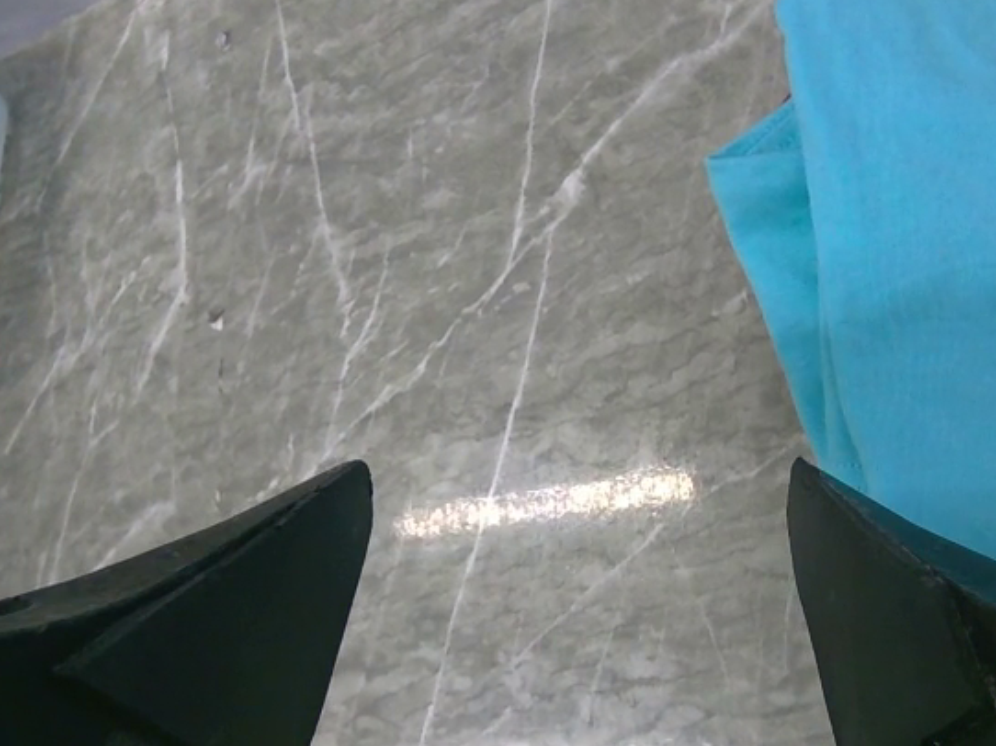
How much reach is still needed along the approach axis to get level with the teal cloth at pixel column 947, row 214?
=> 3.1 inches
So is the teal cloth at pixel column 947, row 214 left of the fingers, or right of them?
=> right
